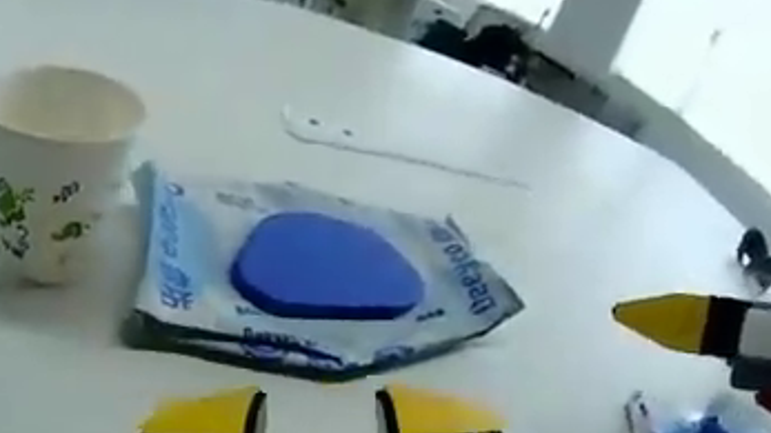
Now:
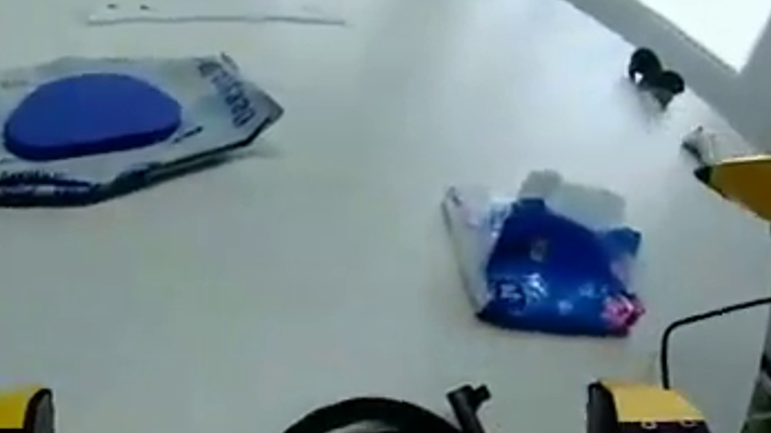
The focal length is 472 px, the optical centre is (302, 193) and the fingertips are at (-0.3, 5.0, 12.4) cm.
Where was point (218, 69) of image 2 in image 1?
[451, 240]
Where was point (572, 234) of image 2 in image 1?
out of view
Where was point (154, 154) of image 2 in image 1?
[403, 335]
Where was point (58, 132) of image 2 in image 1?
[300, 285]
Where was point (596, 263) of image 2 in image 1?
out of view
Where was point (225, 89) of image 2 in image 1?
[461, 267]
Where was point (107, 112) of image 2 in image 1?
[349, 270]
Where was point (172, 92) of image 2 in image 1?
[411, 259]
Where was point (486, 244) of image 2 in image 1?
out of view
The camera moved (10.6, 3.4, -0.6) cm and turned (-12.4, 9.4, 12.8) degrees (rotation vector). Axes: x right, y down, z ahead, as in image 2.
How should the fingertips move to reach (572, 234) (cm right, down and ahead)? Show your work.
Same point in image 1: out of view, so can't triangulate
Depth ≈ 26.3 cm
Right of the camera ≈ 17.1 cm
Down from the camera ≈ 2.6 cm
Offset = (right, down, depth) − fingertips = (17.1, 2.6, 26.3) − (-0.3, 5.0, 12.4) = (17.4, -2.4, 13.9) cm
Between the fingers? no
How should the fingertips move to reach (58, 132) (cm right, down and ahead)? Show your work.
Same point in image 1: (300, 285)
Lens distortion: too large to triangulate
Depth ≈ 24.2 cm
Right of the camera ≈ -13.9 cm
Down from the camera ≈ -3.5 cm
Offset = (right, down, depth) − fingertips = (-13.9, -3.5, 24.2) − (-0.3, 5.0, 12.4) = (-13.6, -8.5, 11.8) cm
Between the fingers? no
